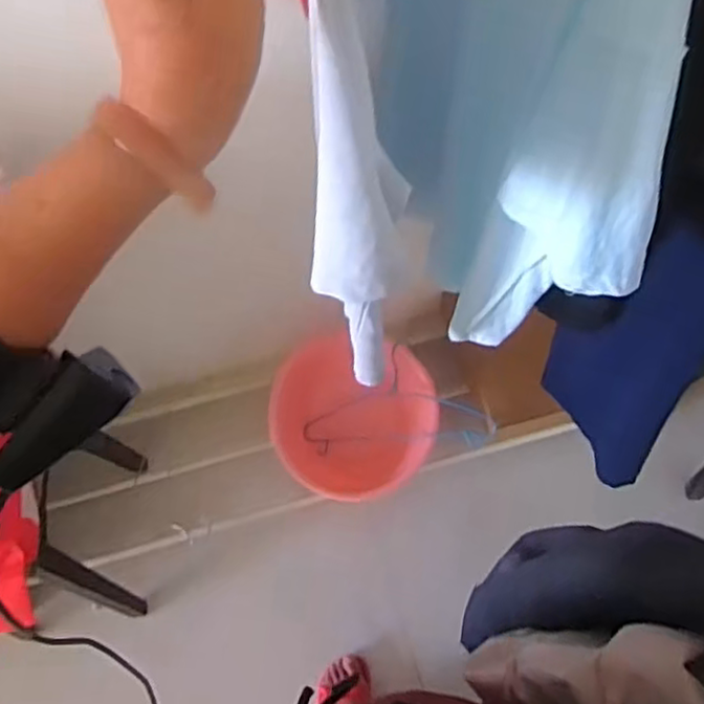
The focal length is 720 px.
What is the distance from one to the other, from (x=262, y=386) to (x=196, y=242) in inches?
12.04

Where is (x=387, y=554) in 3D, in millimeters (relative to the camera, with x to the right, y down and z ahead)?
(66, 379, 1341)

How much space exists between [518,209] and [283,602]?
3.224 ft

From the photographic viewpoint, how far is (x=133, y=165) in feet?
0.957

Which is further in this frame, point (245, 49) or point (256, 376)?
point (256, 376)

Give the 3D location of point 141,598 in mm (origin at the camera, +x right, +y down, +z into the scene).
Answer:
(-389, 457, 1327)

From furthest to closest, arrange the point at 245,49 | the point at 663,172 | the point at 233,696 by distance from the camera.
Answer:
the point at 233,696 > the point at 663,172 > the point at 245,49

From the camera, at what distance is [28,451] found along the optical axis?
310 mm

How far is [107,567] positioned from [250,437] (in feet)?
1.159

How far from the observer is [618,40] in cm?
43.4

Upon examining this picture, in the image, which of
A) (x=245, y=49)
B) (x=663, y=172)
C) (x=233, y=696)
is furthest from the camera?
(x=233, y=696)

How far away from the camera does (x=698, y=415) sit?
1.407m

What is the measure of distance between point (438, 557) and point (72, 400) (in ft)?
3.706

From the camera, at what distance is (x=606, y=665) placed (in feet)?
1.486

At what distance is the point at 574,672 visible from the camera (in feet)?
1.547

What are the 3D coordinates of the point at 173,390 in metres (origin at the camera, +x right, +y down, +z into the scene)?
(-0.356, 0.076, 1.429)

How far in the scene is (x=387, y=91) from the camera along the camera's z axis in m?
0.788

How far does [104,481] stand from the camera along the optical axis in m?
1.393

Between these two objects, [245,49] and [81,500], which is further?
[81,500]

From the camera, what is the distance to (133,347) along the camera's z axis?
1394 mm

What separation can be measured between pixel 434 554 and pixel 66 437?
1.116 m

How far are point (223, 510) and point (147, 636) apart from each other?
0.263 meters
